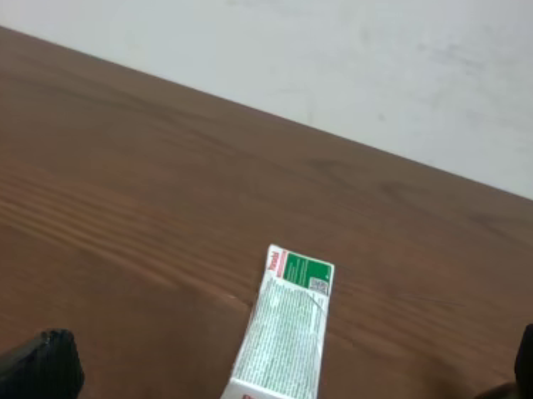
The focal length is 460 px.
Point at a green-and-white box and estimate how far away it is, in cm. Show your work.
Location: (273, 385)
Edges: (249, 324), (321, 347)
Size in pixels = sqrt((321 - 249)^2 + (347 - 324)^2) = 76 px
Actual size: about 4.5 cm
Depth = focal length * actual size / size in pixels = 460 * 4.5 / 76 = 27.2 cm
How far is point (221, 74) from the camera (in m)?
0.612
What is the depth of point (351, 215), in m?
0.466
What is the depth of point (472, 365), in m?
0.336
